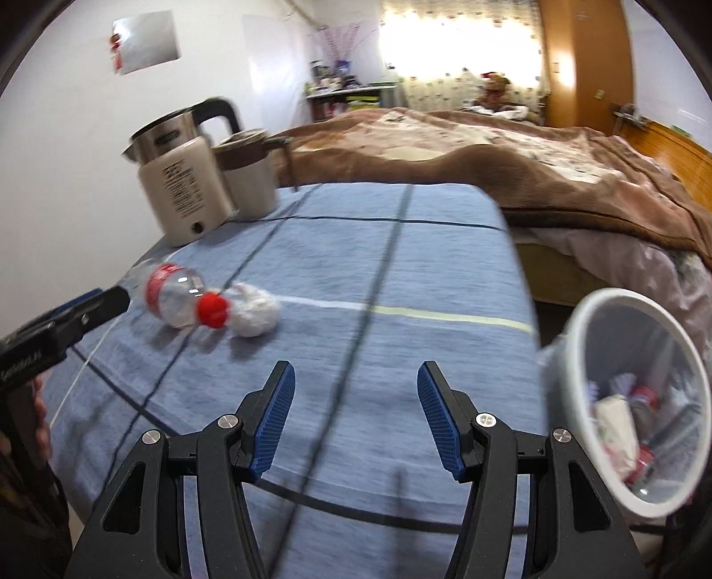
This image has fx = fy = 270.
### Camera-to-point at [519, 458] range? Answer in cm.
6.1

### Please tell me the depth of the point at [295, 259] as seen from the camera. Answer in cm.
29.4

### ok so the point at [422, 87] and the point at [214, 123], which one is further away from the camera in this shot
point at [422, 87]

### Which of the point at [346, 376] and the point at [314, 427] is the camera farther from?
point at [346, 376]

